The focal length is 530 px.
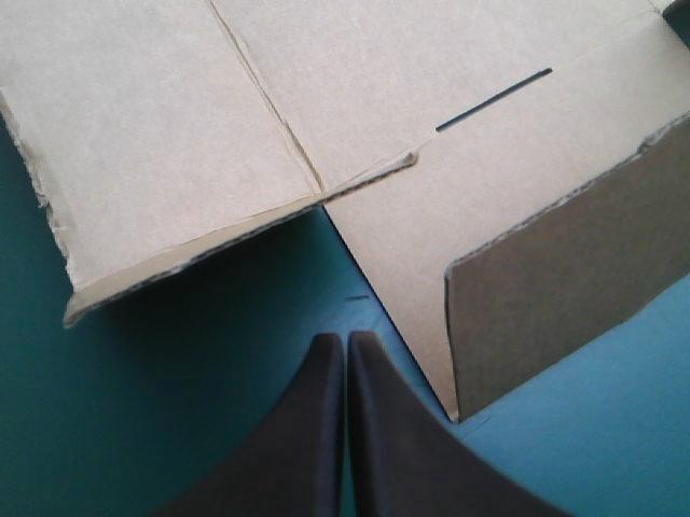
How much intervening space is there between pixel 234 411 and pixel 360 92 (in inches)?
5.20

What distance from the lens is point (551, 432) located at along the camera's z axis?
0.620 feet

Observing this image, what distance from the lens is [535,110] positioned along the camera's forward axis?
0.218 m

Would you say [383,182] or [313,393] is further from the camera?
[383,182]

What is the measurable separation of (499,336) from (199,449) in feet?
0.369

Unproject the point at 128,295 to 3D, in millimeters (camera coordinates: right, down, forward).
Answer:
(-78, 23, 197)

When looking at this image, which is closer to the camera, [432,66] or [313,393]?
[313,393]

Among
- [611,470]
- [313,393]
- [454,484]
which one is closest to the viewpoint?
[454,484]

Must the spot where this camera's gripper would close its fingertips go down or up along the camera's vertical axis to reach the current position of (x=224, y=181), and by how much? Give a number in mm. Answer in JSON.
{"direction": "up", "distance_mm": 51}

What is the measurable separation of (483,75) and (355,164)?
0.218 feet

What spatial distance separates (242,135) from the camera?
0.681 feet

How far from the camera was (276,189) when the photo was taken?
0.665ft

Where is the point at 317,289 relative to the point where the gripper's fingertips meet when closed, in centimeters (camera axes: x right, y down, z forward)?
(-1.0, -1.0, 7.8)

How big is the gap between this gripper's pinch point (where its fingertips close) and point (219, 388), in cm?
8.6

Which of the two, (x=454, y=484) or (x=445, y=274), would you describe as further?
(x=445, y=274)

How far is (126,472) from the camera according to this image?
181mm

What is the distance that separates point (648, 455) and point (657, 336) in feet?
0.137

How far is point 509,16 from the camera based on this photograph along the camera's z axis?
0.745 ft

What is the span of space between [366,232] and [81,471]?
12.8cm

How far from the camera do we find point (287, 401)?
0.087m

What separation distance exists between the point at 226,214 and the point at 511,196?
0.110 metres

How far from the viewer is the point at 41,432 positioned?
0.184 meters

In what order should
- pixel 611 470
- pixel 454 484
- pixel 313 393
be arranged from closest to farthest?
1. pixel 454 484
2. pixel 313 393
3. pixel 611 470

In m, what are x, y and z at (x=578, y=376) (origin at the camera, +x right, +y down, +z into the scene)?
(0.086, 0.052, 0.194)

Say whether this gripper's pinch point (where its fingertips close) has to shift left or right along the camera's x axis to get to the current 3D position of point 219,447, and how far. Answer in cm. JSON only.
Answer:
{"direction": "left", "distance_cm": 4.3}

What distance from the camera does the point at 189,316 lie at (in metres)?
0.195

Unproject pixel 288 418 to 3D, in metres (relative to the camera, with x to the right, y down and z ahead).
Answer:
(-0.008, 0.028, 0.081)
